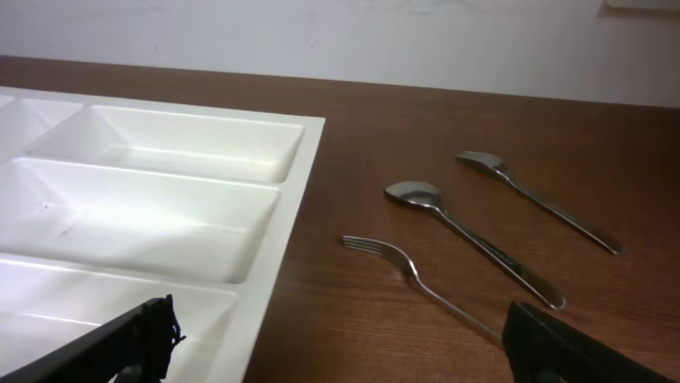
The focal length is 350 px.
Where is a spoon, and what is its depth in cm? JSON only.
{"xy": [414, 193], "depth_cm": 35.5}
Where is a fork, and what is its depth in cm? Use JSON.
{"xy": [485, 161], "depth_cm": 40.3}
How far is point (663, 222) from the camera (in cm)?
34.9
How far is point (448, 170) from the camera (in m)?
0.404
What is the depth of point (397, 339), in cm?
24.6
